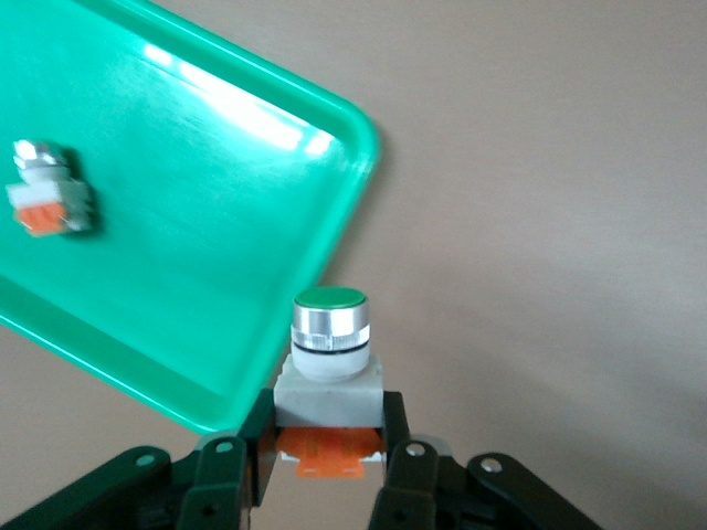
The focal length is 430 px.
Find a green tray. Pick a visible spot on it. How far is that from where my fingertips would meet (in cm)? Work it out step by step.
Where the fingertips would meet: pixel (330, 431), depth ≈ 16.4 cm
Green tray: pixel (227, 168), depth ≈ 29.9 cm
Forward = object depth - fingertip depth = 29.9 - 16.4 = 13.5 cm
Right of the fingertips ≈ -8.1 cm
Down from the fingertips ≈ -13.3 cm
Straight-line distance = √(forward² + right² + down²) = √(13.5² + (-8.1)² + (-13.3)²) = 20.6 cm
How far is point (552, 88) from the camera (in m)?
0.265
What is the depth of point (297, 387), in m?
0.142
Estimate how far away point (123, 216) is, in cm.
31.5
